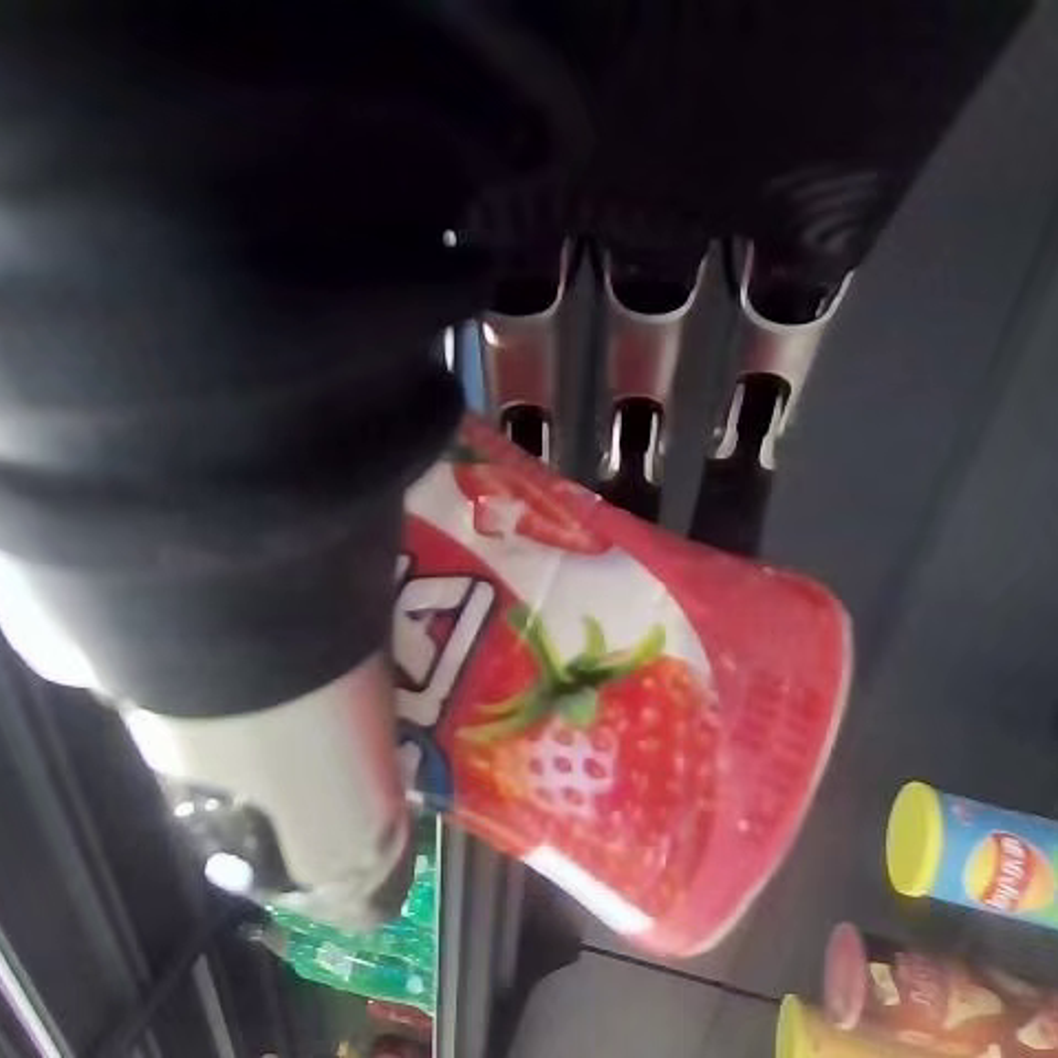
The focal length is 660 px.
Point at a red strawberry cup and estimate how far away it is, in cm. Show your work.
Position in the image: (620, 693)
Opposite edges: (513, 853), (663, 534)
Span in the image = √((663 - 513)² + (853 - 534)²) = 353 px
True span ≈ 5.1 cm
Distance from the camera = focal length · true span / span in the image = 660 · 5.1 / 353 = 9.5 cm
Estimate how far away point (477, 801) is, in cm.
9.1
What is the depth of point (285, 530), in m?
0.053
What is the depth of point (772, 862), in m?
0.090
